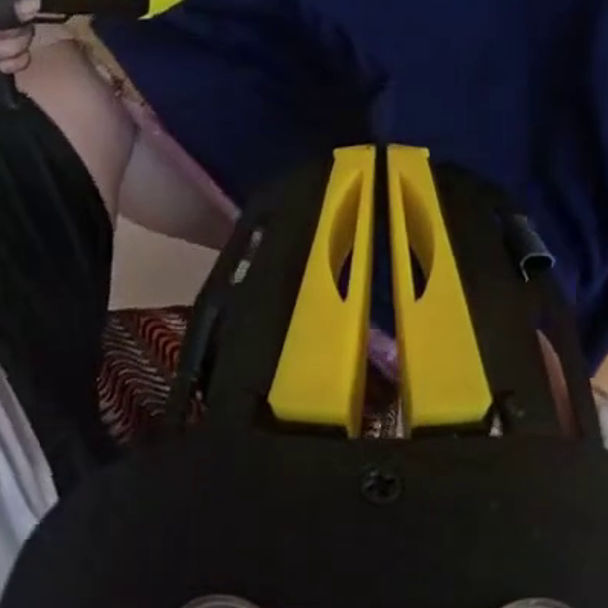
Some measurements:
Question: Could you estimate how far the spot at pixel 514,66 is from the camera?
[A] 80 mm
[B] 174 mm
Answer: [B]

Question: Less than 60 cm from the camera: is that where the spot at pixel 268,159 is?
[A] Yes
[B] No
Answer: [A]

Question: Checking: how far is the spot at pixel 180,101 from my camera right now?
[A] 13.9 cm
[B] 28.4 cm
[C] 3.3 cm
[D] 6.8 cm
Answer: [B]

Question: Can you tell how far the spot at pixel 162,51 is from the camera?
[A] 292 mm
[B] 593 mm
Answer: [A]

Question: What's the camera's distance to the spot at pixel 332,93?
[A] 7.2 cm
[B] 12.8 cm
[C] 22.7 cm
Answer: [C]

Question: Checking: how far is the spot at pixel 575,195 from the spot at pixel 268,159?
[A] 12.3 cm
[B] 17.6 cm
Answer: [B]

